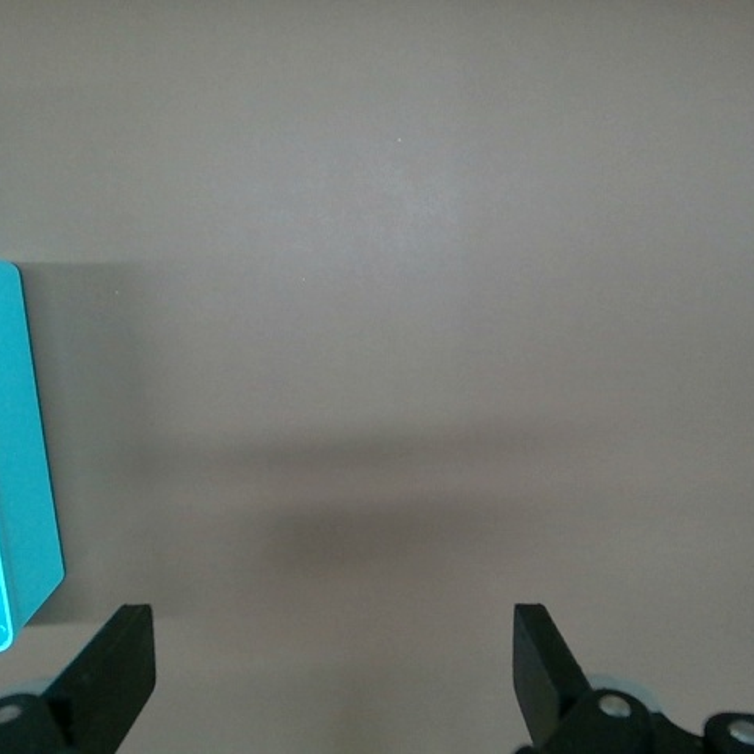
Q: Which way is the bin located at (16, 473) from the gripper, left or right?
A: Easy: left.
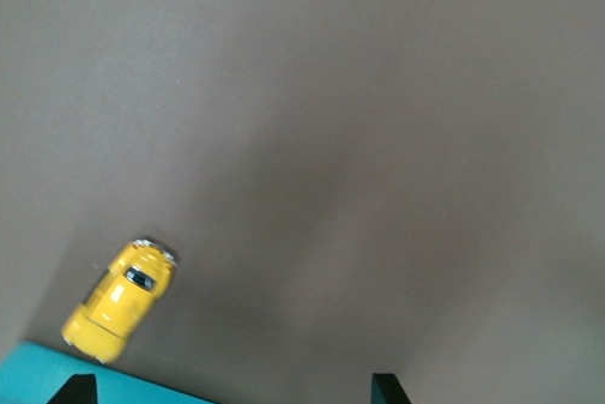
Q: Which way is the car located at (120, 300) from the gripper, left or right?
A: Easy: left.
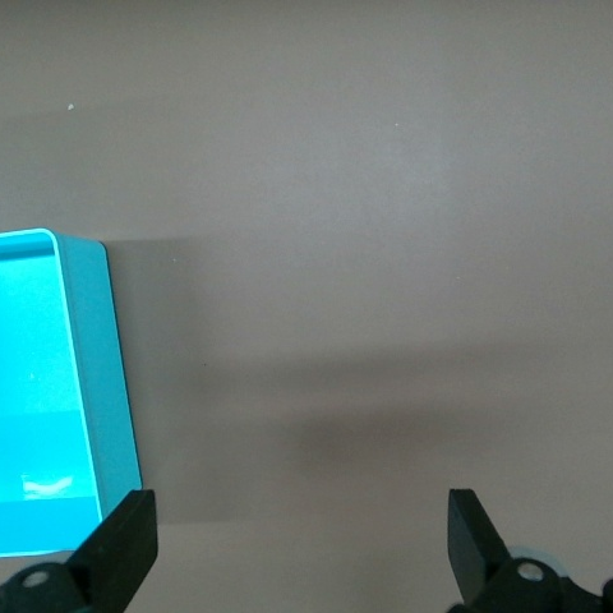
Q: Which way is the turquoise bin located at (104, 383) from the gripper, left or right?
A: Easy: left.
